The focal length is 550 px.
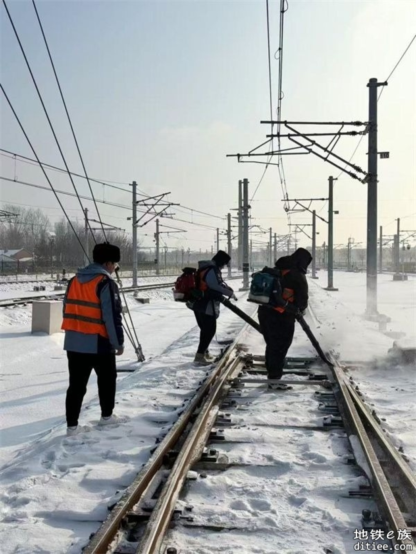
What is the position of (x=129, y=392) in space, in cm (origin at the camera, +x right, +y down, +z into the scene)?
(-105, 155, 737)

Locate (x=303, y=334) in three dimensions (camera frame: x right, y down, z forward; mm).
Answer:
(2404, 1456, 13836)

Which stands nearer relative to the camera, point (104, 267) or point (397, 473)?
point (397, 473)

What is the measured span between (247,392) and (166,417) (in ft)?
4.90

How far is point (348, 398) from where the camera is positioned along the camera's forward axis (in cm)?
641

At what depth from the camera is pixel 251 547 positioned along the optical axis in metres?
3.30

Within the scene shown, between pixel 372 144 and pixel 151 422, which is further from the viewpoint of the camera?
pixel 372 144

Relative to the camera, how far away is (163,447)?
474 cm

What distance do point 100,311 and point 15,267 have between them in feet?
230

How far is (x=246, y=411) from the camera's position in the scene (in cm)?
627

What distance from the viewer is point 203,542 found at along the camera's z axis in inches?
132

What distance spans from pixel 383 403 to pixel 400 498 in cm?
299

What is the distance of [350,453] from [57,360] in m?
7.72

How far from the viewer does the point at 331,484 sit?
418cm

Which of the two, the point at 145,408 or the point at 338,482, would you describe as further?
the point at 145,408

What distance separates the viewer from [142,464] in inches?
182

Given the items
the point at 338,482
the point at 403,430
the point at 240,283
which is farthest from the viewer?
the point at 240,283

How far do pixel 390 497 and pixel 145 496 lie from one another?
1.72 meters

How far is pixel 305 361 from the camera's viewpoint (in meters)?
9.70

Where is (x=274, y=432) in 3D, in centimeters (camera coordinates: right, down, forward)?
(66, 155, 546)

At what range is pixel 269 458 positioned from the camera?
471 cm

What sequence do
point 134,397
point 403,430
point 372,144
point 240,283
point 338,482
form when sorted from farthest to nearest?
point 240,283
point 372,144
point 134,397
point 403,430
point 338,482

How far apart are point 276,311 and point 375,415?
213 centimetres
